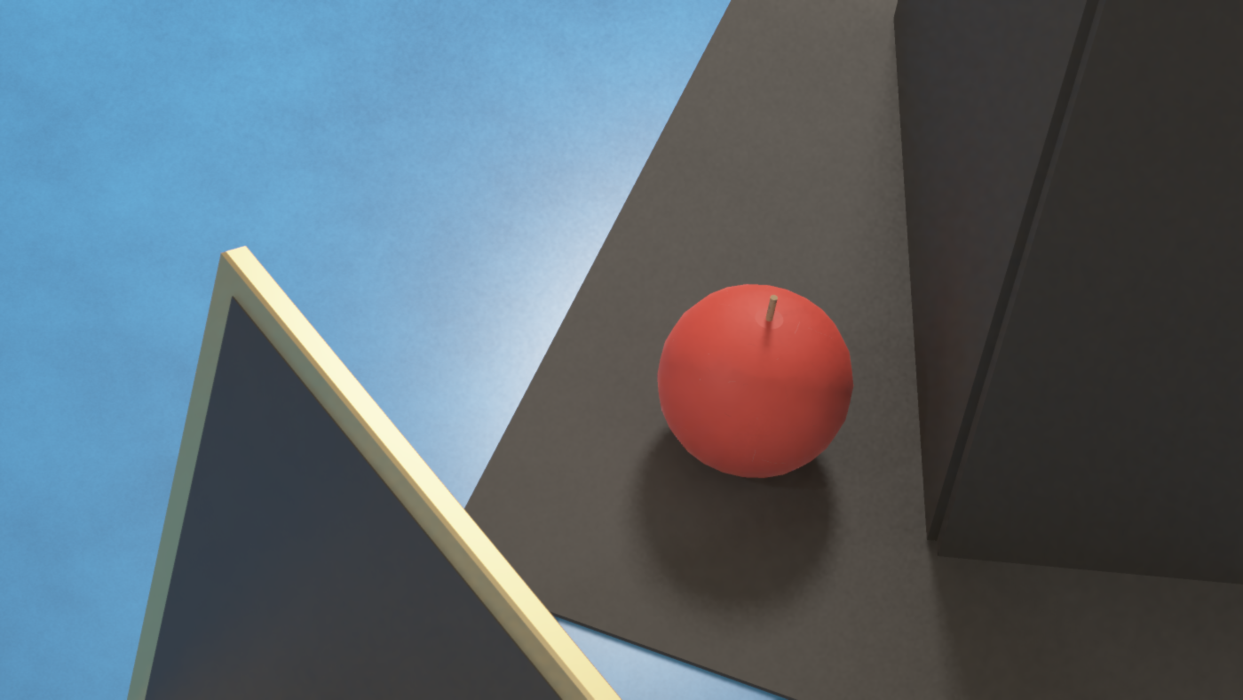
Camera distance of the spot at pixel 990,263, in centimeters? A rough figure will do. 106cm.
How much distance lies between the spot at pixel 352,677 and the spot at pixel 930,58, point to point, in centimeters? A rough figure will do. 42cm.
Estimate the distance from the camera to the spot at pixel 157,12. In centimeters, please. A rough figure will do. 126cm.
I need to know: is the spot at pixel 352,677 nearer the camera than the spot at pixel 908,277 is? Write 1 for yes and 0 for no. 1
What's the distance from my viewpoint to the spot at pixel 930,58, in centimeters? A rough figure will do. 121cm.
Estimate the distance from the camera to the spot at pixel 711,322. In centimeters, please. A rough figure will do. 110cm.
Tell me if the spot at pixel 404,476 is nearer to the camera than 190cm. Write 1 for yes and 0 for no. 1
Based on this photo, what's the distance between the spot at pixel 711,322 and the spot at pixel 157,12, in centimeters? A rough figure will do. 29cm.
